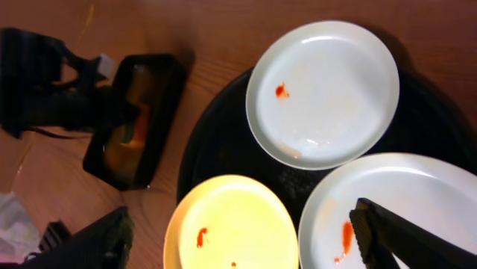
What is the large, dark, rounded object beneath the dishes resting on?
The large, dark, rounded object is resting on a brown wooden surface.
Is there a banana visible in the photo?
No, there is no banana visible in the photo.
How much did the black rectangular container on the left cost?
The price of the black rectangular container cannot be determined from the photo.
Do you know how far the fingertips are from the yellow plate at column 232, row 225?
25 centimeters
